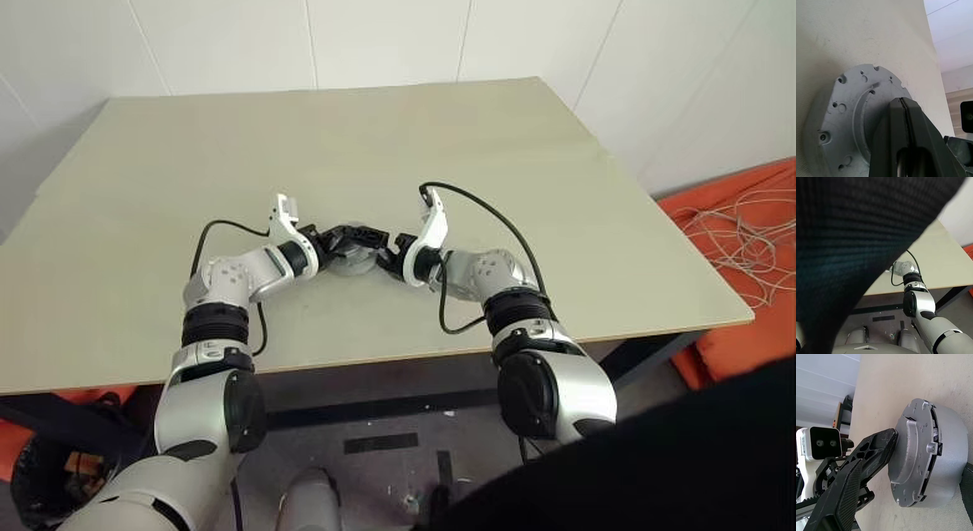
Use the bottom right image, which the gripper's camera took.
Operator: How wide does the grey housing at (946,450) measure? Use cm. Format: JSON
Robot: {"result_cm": 5.4}
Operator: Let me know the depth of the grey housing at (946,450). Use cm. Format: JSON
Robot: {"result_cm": 8.5}
